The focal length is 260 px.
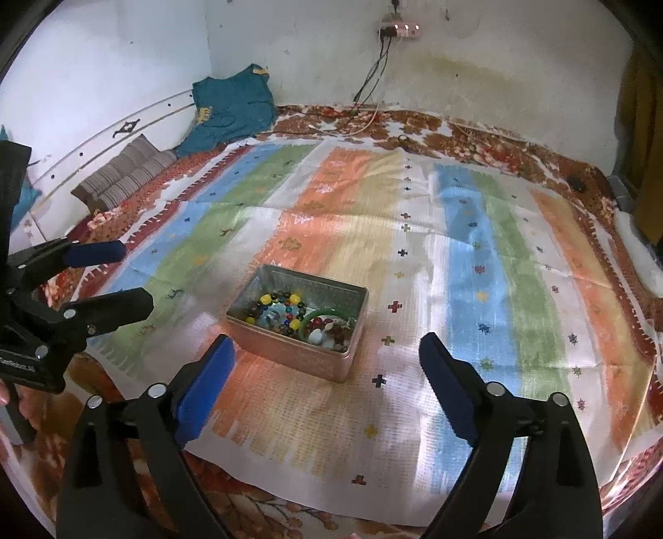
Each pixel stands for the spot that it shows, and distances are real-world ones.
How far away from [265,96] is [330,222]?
94.7cm

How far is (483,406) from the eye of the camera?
64 mm

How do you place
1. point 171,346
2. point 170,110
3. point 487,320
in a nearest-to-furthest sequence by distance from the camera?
point 171,346 → point 487,320 → point 170,110

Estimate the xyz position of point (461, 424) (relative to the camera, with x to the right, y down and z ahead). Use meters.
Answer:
(0.045, 0.052, 0.067)

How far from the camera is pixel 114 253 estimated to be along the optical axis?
0.500ft

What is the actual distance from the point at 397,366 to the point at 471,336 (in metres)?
0.12

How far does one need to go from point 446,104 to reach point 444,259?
85.0 cm

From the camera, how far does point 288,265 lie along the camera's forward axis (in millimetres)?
405

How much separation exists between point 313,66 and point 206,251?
3.306 ft

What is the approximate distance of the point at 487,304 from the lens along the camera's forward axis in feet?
1.11

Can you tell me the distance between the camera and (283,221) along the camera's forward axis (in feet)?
1.55

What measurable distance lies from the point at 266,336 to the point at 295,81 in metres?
1.19

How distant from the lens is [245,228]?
0.47m

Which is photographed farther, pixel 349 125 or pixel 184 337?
pixel 349 125

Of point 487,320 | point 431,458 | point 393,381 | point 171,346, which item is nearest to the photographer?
point 431,458

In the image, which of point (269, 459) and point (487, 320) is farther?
point (487, 320)

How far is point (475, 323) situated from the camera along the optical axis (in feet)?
1.04

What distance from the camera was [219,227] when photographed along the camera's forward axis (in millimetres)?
471

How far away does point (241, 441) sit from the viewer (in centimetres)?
20.4

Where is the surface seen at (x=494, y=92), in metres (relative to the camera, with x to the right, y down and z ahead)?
(0.671, -0.731, 0.684)

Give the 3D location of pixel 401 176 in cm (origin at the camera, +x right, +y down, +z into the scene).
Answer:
(18.0, -24.0, 60.0)

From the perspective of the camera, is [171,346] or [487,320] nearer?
[171,346]

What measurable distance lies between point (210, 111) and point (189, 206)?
26.45 inches
